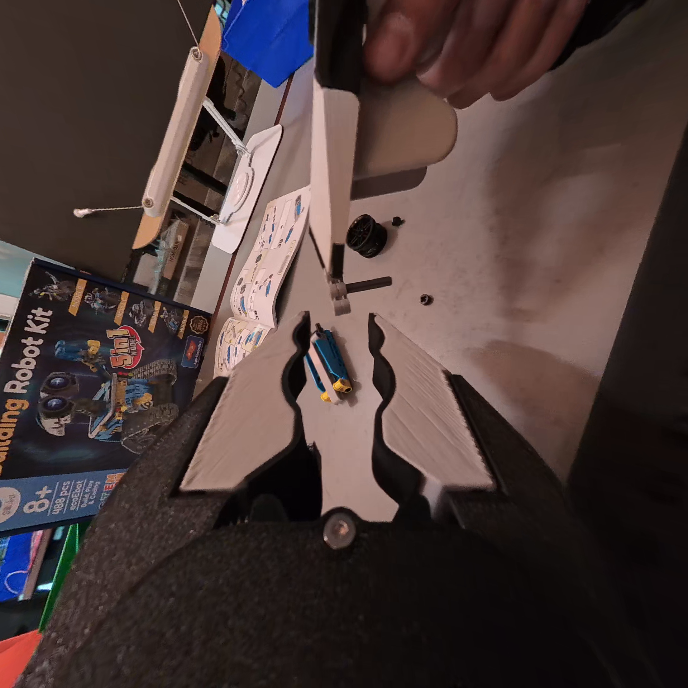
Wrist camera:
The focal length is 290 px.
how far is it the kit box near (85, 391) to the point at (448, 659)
~0.498 meters
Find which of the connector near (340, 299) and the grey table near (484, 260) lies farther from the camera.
Farther: the grey table
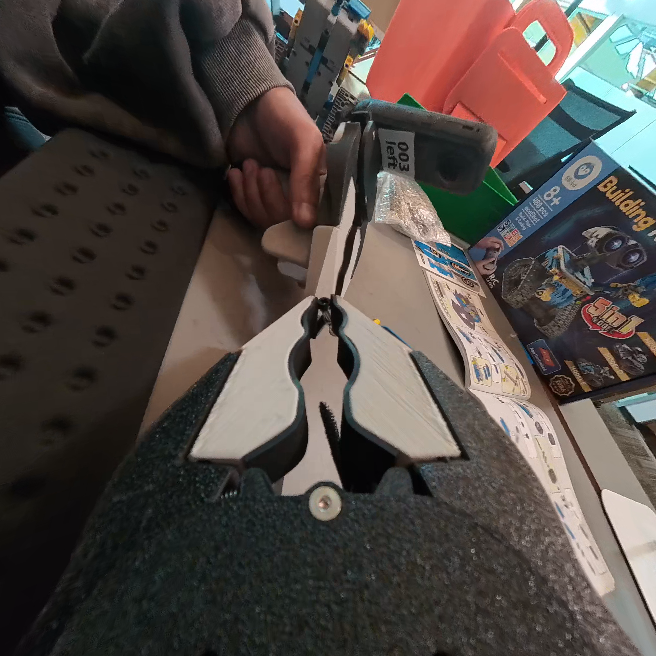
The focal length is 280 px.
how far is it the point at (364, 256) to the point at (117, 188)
~0.243 meters
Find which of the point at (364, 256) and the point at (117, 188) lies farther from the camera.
Farther: the point at (364, 256)
